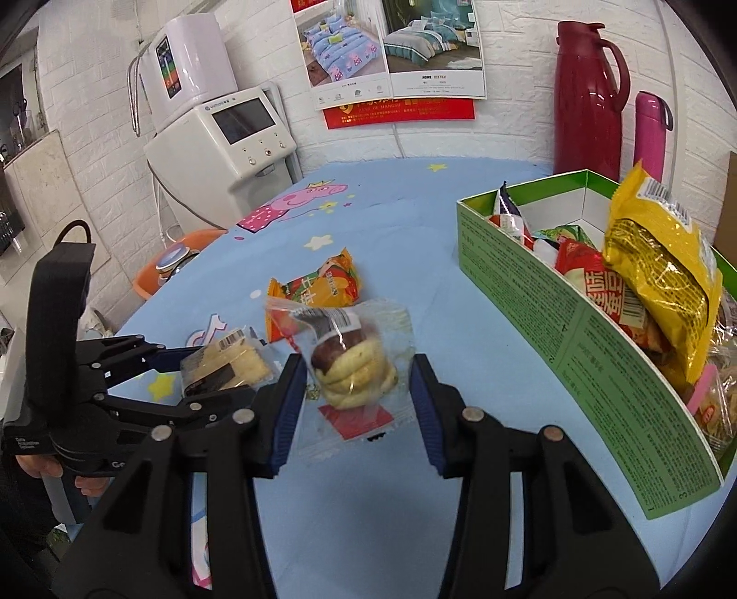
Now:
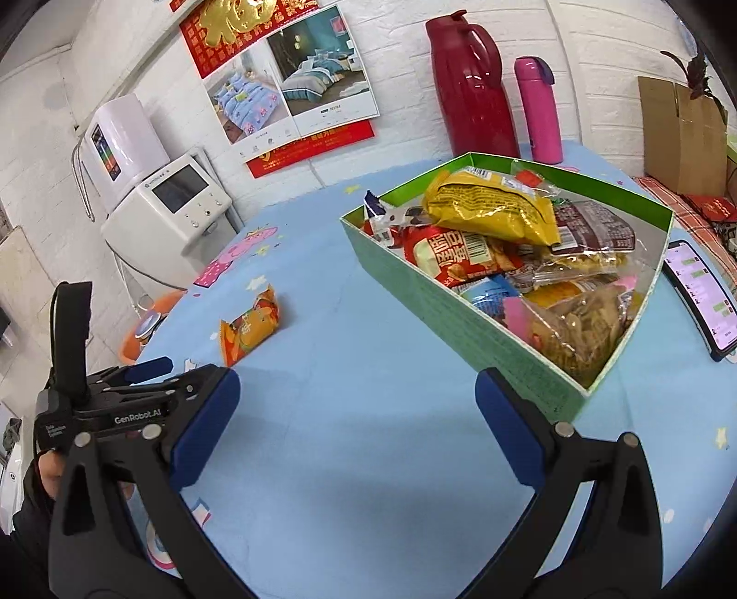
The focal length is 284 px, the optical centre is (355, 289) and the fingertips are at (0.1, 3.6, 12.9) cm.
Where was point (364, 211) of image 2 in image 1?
[495, 203]
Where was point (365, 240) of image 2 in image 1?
[504, 241]
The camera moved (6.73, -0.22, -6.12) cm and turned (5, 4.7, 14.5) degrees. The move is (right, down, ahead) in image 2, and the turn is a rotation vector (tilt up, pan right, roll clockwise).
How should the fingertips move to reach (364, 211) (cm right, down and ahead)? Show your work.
Same point in image 1: (495, 203)
Lens distortion: too large to triangulate
Estimated depth ≈ 29.3 cm
Right of the camera ≈ 0.9 cm
Down from the camera ≈ -8.3 cm
From the fingertips = (right, down, depth) − fingertips = (0.9, -8.3, 29.3) − (0.1, 3.6, 12.9) = (0.8, -11.9, 16.4) cm
Is that point where the fingertips would close? no
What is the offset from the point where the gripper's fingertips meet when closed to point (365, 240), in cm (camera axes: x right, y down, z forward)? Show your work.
Same point in image 1: (504, 241)
Lens distortion: too large to triangulate
Estimated depth ≈ 25.4 cm
Right of the camera = (x − centre x) × depth / focal length = (365 − 355) × 25.4 / 284 = 0.9 cm
Down from the camera = (y − centre y) × depth / focal length = (240 − 289) × 25.4 / 284 = -4.4 cm
From the fingertips = (right, down, depth) − fingertips = (0.9, -4.4, 25.4) − (0.1, 3.6, 12.9) = (0.8, -8.0, 12.5) cm
Is that point where the fingertips would close? no
